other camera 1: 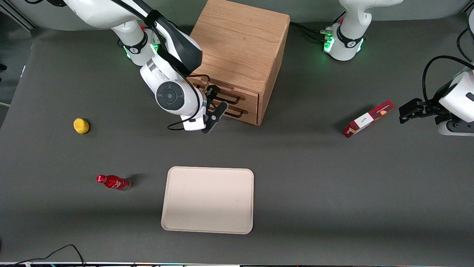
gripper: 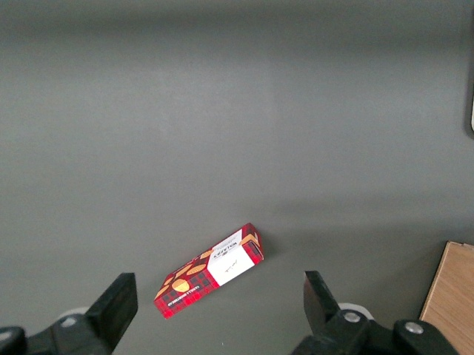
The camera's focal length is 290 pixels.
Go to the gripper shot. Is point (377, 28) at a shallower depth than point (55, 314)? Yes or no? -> yes
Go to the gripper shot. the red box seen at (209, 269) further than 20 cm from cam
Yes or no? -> yes
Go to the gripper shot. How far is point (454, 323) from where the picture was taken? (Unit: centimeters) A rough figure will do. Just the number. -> 50
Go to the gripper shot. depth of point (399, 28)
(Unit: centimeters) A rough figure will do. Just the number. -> 50
